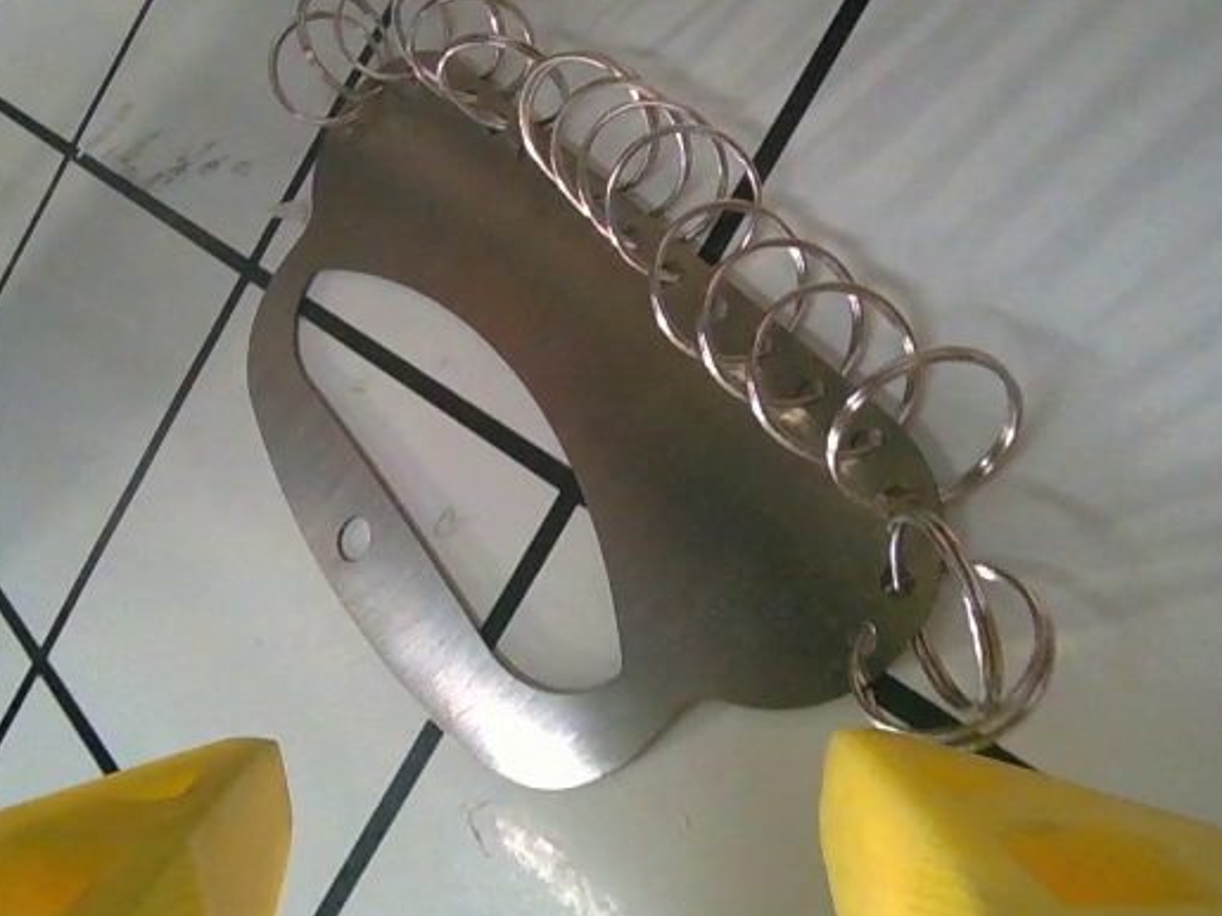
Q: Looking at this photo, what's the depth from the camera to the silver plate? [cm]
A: approximately 12.6 cm
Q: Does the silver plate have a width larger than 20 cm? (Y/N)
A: N
